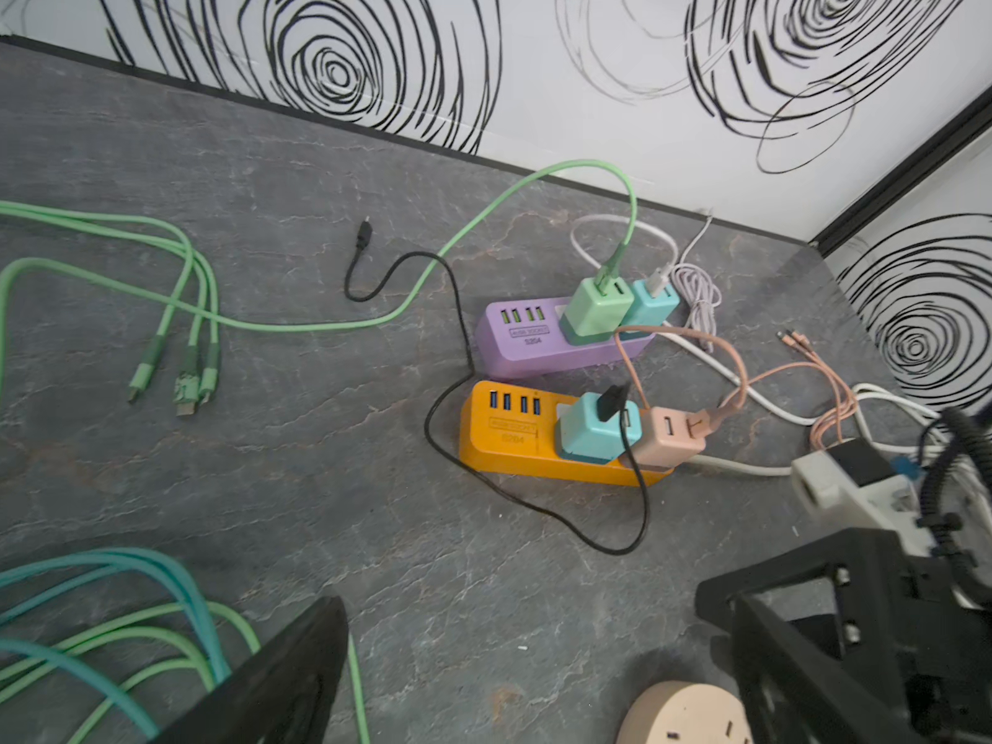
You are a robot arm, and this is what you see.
Input: Trading the positions of the pink adapter @ (668, 438) and the orange power strip @ (513, 444), which of them, the orange power strip @ (513, 444) or the pink adapter @ (668, 438), moves to the right?
Output: the orange power strip
Input: To slide the pink adapter @ (668, 438) toward the orange power strip @ (513, 444), which way do I push it, right or left, from the camera's view?
Output: left
